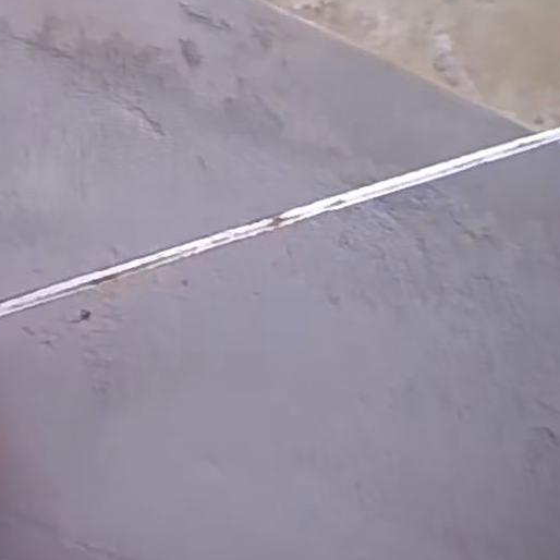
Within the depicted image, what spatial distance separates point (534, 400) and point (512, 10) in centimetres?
177.2

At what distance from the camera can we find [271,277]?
1.614 feet

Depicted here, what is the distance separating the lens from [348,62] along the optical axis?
1.545ft

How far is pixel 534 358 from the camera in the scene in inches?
19.87

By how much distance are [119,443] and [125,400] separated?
27mm

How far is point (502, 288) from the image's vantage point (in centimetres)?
49.5

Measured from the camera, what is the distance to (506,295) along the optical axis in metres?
0.495

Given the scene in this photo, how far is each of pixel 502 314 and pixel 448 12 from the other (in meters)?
1.824

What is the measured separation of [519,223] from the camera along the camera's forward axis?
1.611 ft

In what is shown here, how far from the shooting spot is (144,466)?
50.8 cm

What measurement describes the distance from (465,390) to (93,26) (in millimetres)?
314

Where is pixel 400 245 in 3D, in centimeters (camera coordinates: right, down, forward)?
(7.4, -2.1, 49.2)

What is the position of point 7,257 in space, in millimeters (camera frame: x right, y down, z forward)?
(-160, -14, 484)

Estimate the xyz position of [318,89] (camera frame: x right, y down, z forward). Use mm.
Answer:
(23, -114, 474)

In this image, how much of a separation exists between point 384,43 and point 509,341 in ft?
6.071

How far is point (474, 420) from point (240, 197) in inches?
7.92

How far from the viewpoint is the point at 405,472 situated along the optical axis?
513 millimetres

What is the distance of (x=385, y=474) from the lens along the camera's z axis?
51.2 cm
